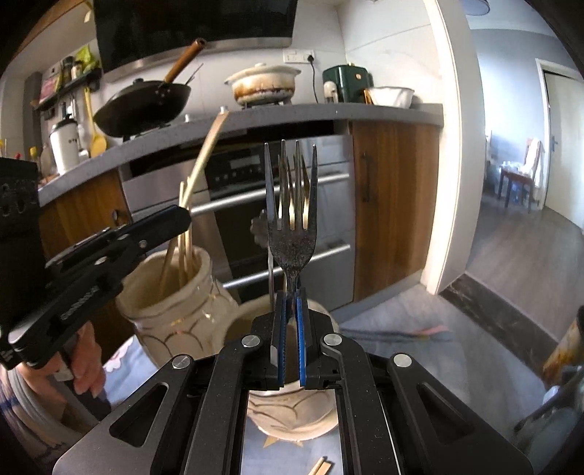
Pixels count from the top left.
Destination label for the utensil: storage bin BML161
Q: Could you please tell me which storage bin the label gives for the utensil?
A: The label gives storage bin BML161.
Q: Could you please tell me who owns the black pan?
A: I can't tell who owns it from a photo.
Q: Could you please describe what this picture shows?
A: A kitchen scene with a dark fork-like utensil in front of cream-coloured pots, black equipment in the foreground, and a counter with cookware behind.
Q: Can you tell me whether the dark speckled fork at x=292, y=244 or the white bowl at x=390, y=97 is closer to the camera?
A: dark speckled fork
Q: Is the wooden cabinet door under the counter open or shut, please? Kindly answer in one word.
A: Shut
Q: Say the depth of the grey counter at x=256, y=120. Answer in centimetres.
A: 42.4
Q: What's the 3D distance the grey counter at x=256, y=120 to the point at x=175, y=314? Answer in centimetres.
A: 42.9
